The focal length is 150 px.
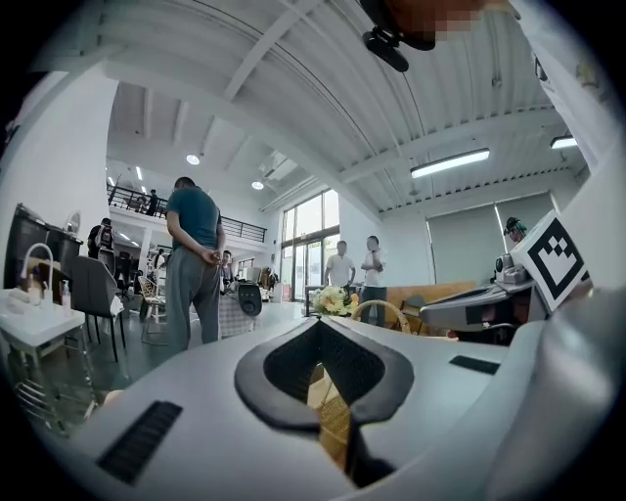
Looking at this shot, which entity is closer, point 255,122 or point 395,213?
point 255,122

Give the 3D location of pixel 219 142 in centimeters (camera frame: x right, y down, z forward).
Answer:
(-312.3, -343.9, 376.0)

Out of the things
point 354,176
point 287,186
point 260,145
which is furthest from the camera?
point 287,186

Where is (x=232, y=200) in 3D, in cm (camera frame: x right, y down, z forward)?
(-339.9, -193.1, 550.0)

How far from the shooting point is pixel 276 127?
1332 millimetres

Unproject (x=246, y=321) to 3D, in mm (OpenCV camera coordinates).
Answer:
(-836, 925, 1621)

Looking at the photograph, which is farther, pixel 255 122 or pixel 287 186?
pixel 287 186

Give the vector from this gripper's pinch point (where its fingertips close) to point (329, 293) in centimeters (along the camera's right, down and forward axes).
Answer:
(5.9, 16.0, 55.1)

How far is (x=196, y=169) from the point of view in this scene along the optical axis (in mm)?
4225

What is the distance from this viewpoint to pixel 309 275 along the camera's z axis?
16.785 ft

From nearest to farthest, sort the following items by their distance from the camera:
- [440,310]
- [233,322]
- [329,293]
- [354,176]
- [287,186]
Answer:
1. [440,310]
2. [329,293]
3. [233,322]
4. [354,176]
5. [287,186]

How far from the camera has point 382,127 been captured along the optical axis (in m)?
1.431

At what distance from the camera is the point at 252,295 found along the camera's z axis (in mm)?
1715

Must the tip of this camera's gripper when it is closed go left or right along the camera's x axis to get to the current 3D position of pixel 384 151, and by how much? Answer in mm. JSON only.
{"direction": "right", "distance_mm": 1004}

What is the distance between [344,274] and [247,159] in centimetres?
504.8

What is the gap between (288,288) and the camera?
16.721 ft

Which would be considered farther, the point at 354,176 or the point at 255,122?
the point at 354,176

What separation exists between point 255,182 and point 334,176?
4.232 meters

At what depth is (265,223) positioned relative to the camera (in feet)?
21.383

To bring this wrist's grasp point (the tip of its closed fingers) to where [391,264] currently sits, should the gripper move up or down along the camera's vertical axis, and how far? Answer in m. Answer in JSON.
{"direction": "down", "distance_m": 0.383}

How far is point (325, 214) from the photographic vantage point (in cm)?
510.3

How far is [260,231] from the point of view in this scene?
248.92 inches

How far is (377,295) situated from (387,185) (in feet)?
6.677

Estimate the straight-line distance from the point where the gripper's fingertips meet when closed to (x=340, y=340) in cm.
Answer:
3.3

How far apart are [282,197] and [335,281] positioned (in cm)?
441.1

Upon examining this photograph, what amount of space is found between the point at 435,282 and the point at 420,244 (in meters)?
0.955

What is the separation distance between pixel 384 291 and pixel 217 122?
591.5 cm
